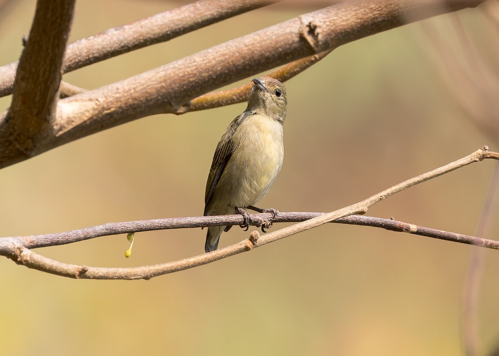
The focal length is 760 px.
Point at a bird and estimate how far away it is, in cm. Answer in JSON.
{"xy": [247, 157], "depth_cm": 33.4}
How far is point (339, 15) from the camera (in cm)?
18.7
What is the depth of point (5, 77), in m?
0.225
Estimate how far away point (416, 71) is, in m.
0.420
